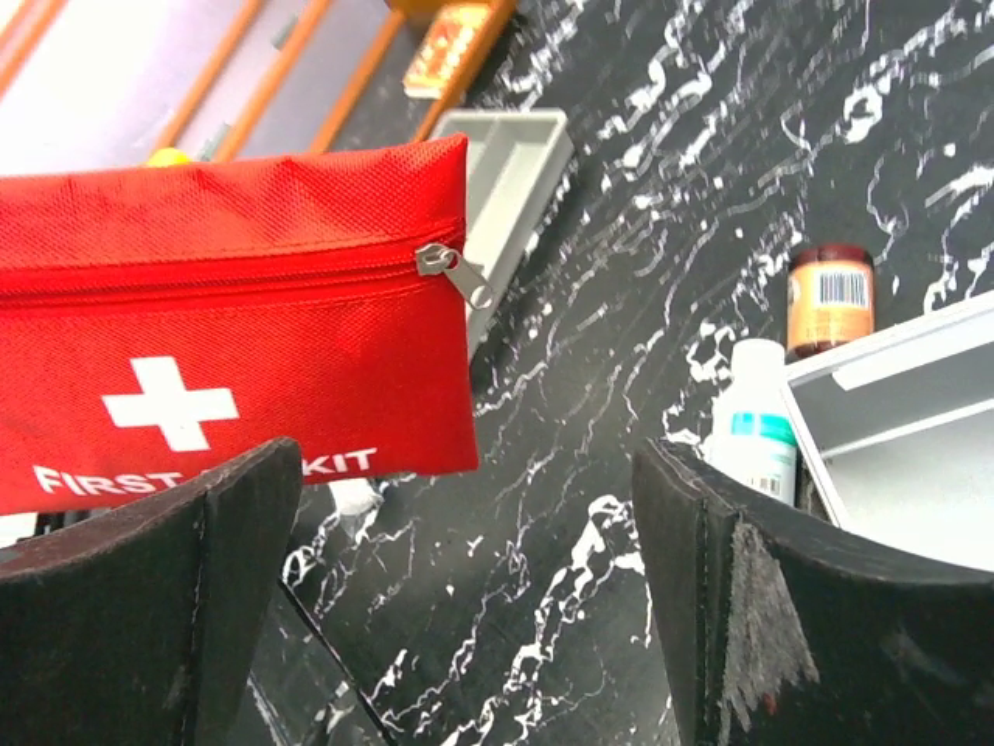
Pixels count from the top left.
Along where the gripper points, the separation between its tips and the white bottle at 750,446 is 9 cm.
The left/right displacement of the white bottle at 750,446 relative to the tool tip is 14 cm to the right.
